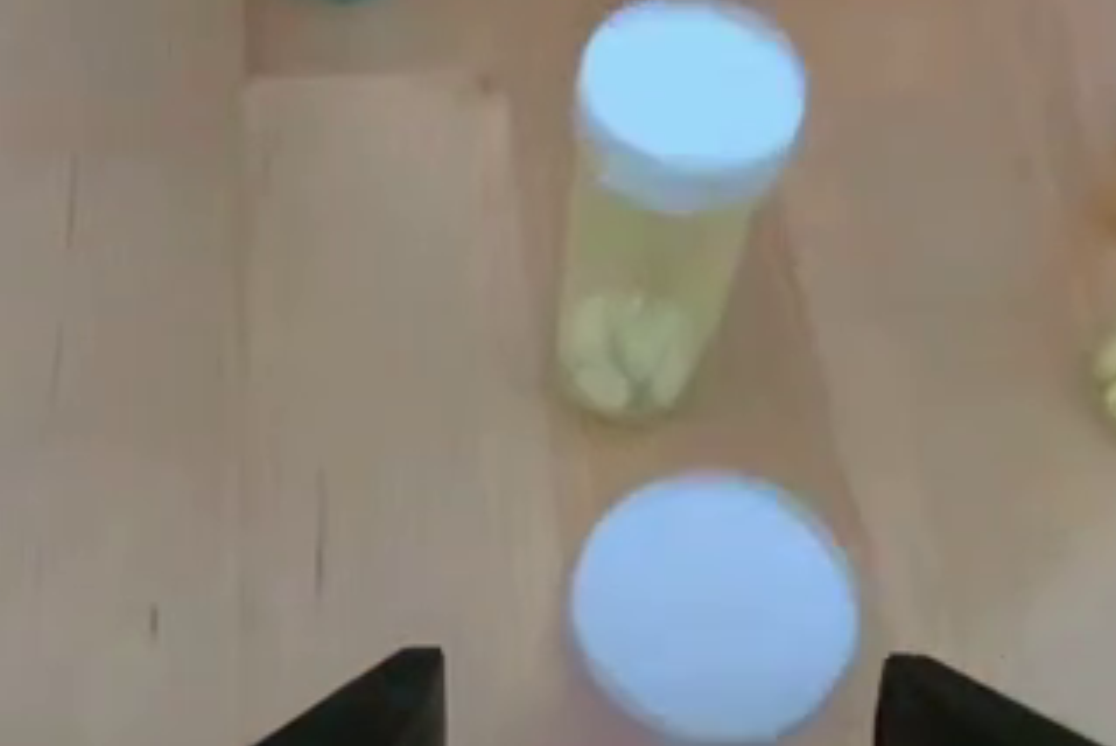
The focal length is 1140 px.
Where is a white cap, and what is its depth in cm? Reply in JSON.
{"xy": [687, 78], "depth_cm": 13.1}
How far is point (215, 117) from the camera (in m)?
0.202
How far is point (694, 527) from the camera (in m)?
0.110
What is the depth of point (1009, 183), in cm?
21.0
